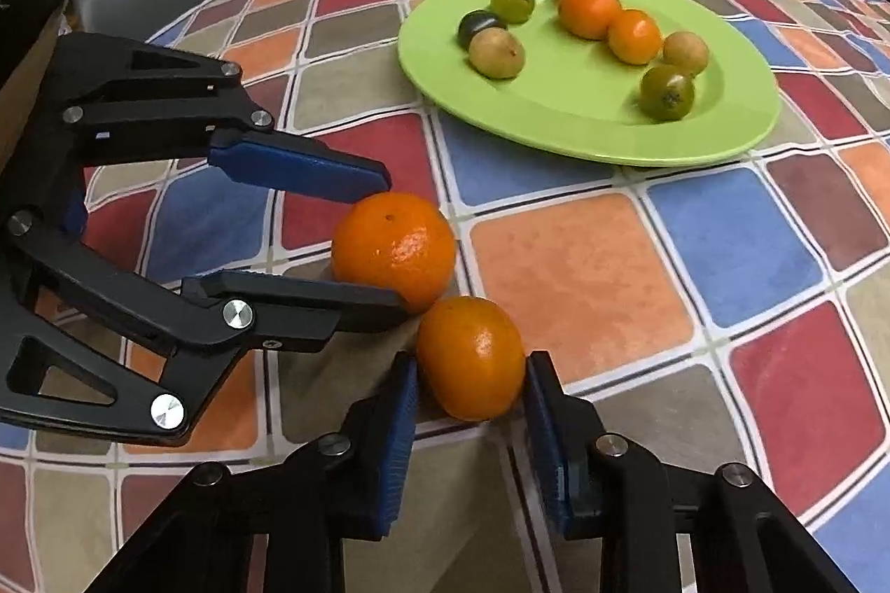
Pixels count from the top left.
Sliding the orange seen at x=470, y=347 over to the green plate seen at x=571, y=101 would move it in the image in this vertical direction: up.
Judged by distance to the camera, the orange seen at x=470, y=347 versus the tan round fruit seen at x=498, y=54 is closer.
the depth move for the green plate seen at x=571, y=101 to reach the orange seen at x=470, y=347, relative to the camera, is closer
For the tan round fruit seen at x=498, y=54 versus the orange seen at x=470, y=347 in the camera frame, the vertical direction is up.
